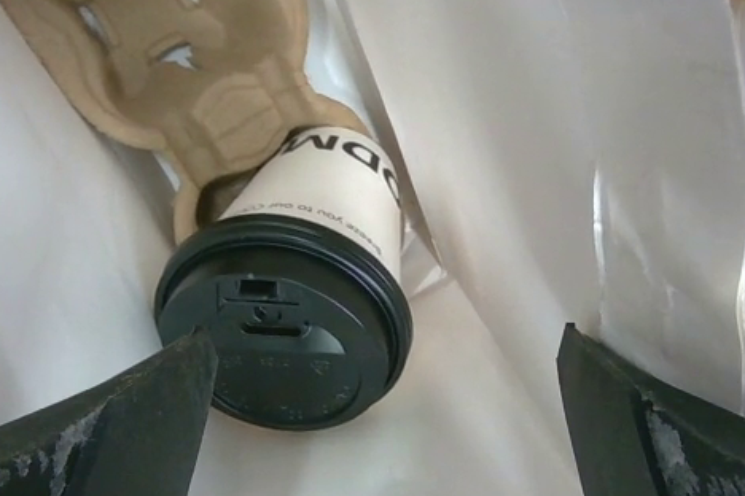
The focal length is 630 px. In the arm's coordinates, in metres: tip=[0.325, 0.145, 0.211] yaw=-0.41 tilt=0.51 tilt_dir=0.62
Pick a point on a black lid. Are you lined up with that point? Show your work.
Black lid: pixel (304, 317)
Going straight down, the gripper lands at: (341, 254)
Offset right in the image ≈ -0.014 m
Offset up in the image ≈ -0.016 m
Image right, in the arm's axes = (cos(yaw), sin(yaw)) = (cos(-0.41), sin(-0.41)) = (0.917, -0.399)
Image up, in the arm's axes = (-sin(yaw), cos(yaw)) = (0.399, 0.917)
Move = offset right × image right + offset up × image up = -0.014 × (0.917, -0.399) + (-0.016) × (0.399, 0.917) = (-0.019, -0.009) m
New position = tip + move = (0.325, 0.145) + (-0.019, -0.009) = (0.306, 0.136) m
Distance to move = √((-0.019)² + (-0.009)²) = 0.021 m
Lined up (within 0.02 m)? 0.021 ≥ 0.02, so no
